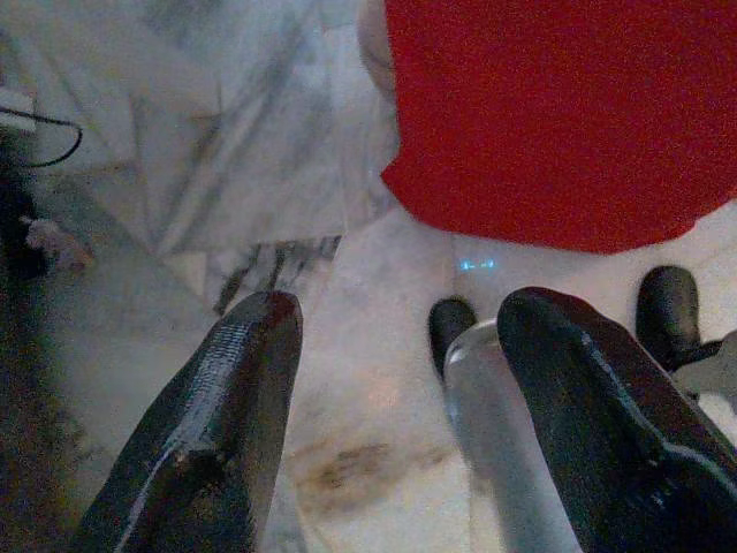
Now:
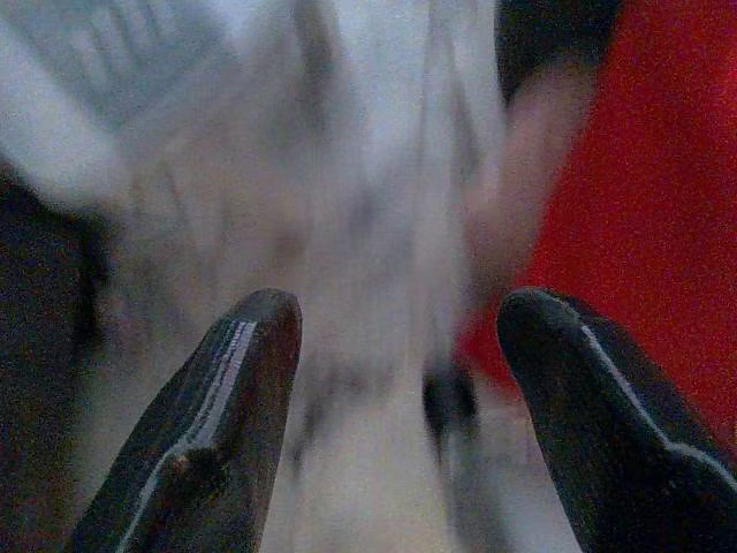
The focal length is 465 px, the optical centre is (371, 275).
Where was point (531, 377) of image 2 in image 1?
on the gripper
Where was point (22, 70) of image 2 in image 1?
out of view
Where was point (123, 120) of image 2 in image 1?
out of view
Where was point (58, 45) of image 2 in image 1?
out of view
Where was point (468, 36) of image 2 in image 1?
out of view
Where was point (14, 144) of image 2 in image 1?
out of view
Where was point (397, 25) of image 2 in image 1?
out of view
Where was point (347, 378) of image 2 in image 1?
[291, 259]
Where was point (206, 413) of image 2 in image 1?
on the gripper
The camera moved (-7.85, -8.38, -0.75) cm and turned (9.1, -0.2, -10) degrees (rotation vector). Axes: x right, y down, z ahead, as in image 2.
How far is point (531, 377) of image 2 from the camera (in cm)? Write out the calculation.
Same point in image 1: it moves with the camera, so can't triangulate
Depth ~ 9.2 cm
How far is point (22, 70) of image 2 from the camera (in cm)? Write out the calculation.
Same point in image 1: out of view, so can't triangulate
Depth ~ 28.6 cm
